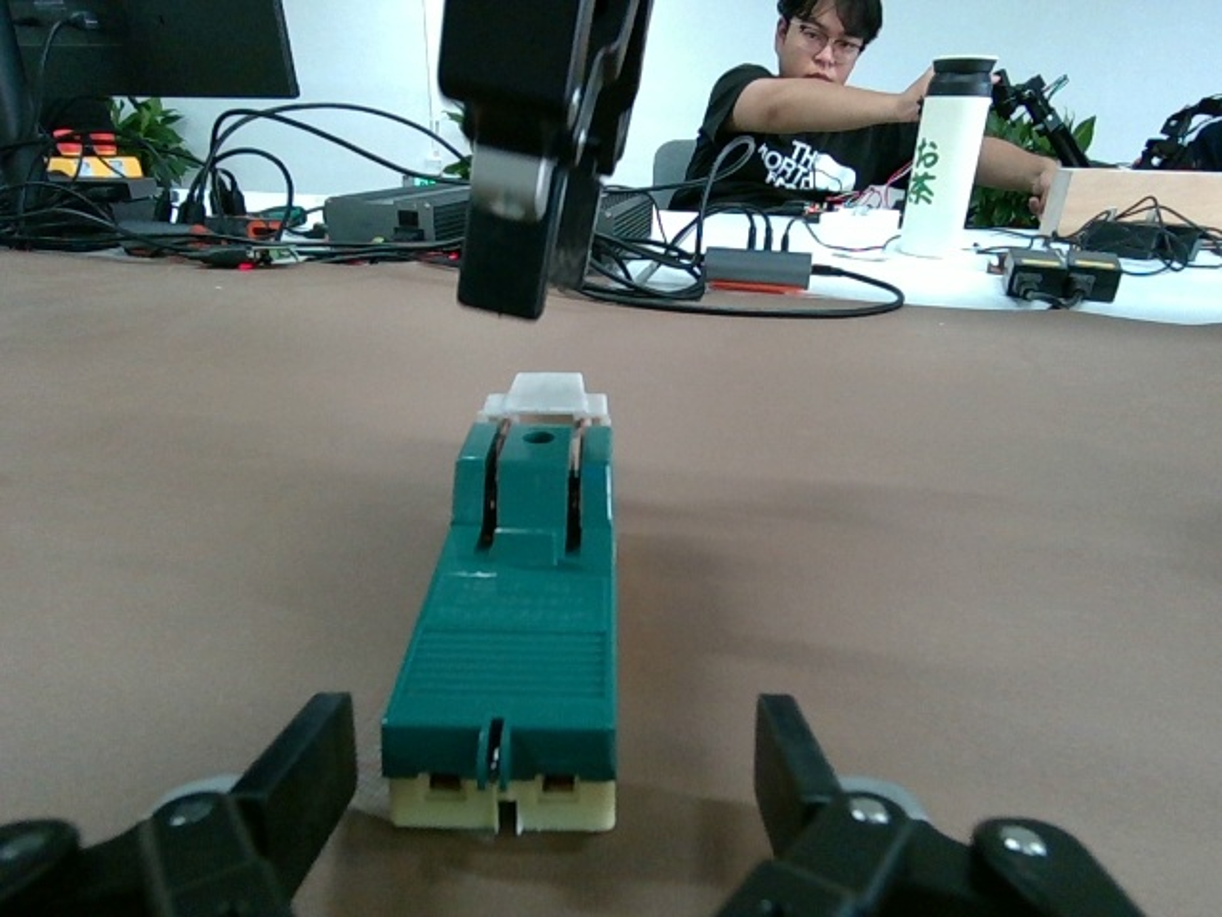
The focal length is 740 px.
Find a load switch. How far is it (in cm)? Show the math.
Location: (505, 631)
Endpoints: (422, 603), (615, 603)
Apparent size = 615 - 422 = 193 px
Actual size ~ 4.4 cm
Distance from the camera = focal length * actual size / apparent size = 740 * 4.4 / 193 = 16.9 cm
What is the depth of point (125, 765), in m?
0.163
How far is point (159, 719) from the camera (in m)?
0.175
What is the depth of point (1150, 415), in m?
0.378
